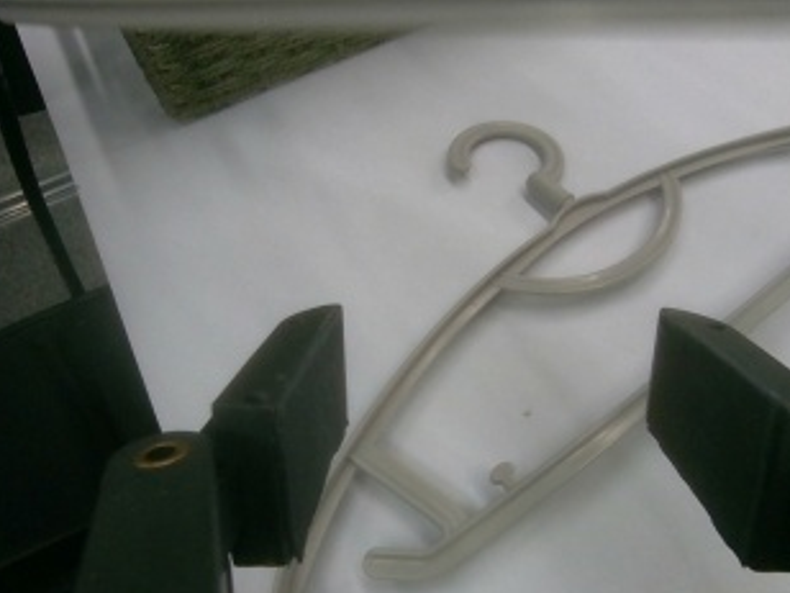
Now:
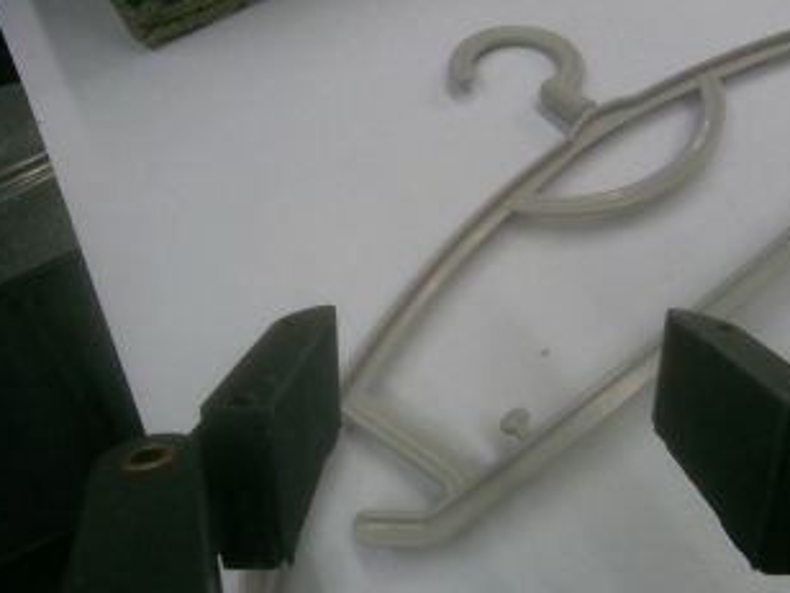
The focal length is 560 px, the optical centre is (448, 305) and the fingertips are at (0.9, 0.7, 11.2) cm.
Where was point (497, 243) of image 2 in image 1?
[488, 317]
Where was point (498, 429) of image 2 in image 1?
[488, 480]
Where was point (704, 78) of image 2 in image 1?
[665, 177]
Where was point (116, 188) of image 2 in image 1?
[148, 251]
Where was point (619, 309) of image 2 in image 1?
[593, 377]
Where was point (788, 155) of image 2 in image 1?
[734, 247]
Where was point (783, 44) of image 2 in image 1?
[732, 151]
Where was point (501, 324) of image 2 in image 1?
[491, 389]
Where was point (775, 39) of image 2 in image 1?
[725, 147]
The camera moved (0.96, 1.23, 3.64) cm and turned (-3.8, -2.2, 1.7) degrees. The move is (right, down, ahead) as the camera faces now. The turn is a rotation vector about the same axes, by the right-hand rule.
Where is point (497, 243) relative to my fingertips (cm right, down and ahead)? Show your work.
Match in image 1: (488, 317)
Lens distortion: small
Without the rotation = (488, 317) rotated by (3.8, 2.2, -1.7) degrees = (510, 278)
Shift in y = 278 - 243 = 35 px
Pixels from centre = 278 - 305 = -27 px
Depth = (focal length * move down - pixels from centre * move ahead) / shift = (560 * 1.23 - (-27) * 3.64) / 35 = (688.8 - (-98.28)) / 35 = 787.08 / 35 = 22.5 cm
Right of the camera = (x - centre x) * depth / focal length = (497 - 448) * 22.5 / 560 = 2.0 cm
Down from the camera = (y - centre y) * depth / focal length = (243 - 305) * 22.5 / 560 = -2.5 cm
From the fingertips = (right, down, depth) - fingertips = (2.0, -2.5, 22.5) - (0.9, 0.7, 11.2) = (1.1, -3.2, 11.3) cm
Is that point where the fingertips would close? no
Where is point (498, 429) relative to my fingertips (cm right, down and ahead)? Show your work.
Match in image 1: (488, 480)
Lens distortion: small
Without the rotation = (488, 480) rotated by (3.8, 2.2, -1.7) degrees = (513, 439)
Shift in x = 513 - 498 = 15 px
Pixels from centre = 513 - 448 = 65 px
Depth = (focal length * move right - pixels from centre * move ahead) / shift = (560 * 0.96 - 65 * 3.64) / 15 = (537.6 - 236.6) / 15 = 301 / 15 = 20.1 cm
Right of the camera = (x - centre x) * depth / focal length = (498 - 448) * 20.1 / 560 = 1.8 cm
Down from the camera = (y - centre y) * depth / focal length = (429 - 305) * 20.1 / 560 = 4.5 cm
From the fingertips = (right, down, depth) - fingertips = (1.8, 4.5, 20.1) - (0.9, 0.7, 11.2) = (0.9, 3.8, 8.9) cm
Is that point where the fingertips would close? no
